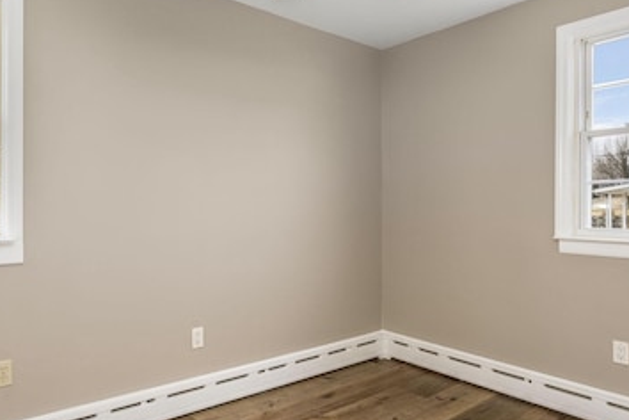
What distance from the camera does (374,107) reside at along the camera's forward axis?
12.4ft

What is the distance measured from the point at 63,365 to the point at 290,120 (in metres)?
2.05

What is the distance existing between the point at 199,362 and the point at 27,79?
181 cm

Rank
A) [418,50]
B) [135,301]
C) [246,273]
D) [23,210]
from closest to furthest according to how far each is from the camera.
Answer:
[23,210], [135,301], [246,273], [418,50]

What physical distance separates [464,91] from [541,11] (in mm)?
626

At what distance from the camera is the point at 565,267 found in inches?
113

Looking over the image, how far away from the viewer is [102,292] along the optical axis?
2271mm

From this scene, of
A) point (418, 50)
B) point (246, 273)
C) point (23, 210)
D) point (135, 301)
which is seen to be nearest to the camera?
point (23, 210)

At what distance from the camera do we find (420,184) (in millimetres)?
3575

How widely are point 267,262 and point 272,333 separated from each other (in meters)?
0.49

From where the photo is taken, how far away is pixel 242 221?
9.47ft

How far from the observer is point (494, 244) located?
125 inches

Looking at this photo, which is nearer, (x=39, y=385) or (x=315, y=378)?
(x=39, y=385)

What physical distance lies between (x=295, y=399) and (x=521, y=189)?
1965mm

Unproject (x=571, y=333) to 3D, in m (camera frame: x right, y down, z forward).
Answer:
(1.48, 0.73, 2.84)

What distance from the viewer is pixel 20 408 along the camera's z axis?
2.00 metres

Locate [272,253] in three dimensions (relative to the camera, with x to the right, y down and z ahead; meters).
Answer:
(-0.30, 0.30, 3.06)

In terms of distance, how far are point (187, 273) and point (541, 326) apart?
7.20 feet

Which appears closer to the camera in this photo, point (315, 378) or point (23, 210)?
point (23, 210)

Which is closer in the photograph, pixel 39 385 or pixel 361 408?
pixel 39 385

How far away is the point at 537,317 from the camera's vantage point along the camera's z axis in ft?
9.76

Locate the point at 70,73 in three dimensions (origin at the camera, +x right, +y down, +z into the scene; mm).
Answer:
(-1243, -687, 2153)

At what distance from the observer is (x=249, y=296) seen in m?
2.92
